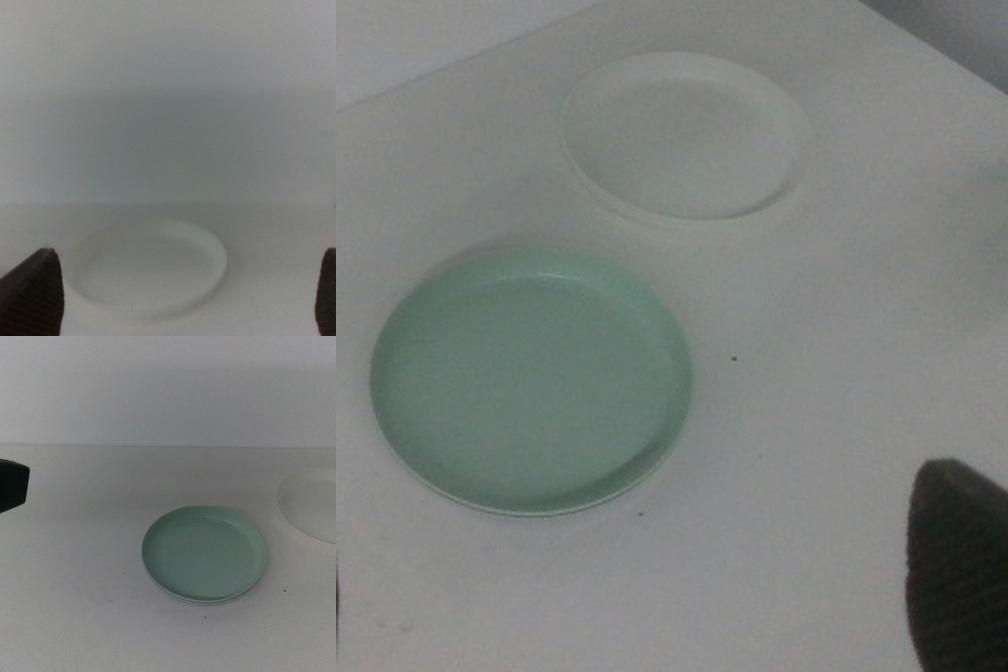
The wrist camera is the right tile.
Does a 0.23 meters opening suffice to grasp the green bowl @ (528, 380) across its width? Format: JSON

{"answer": true}

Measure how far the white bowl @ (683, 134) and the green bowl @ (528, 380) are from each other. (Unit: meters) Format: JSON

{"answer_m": 0.251}

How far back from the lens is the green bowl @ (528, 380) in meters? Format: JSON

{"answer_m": 0.555}

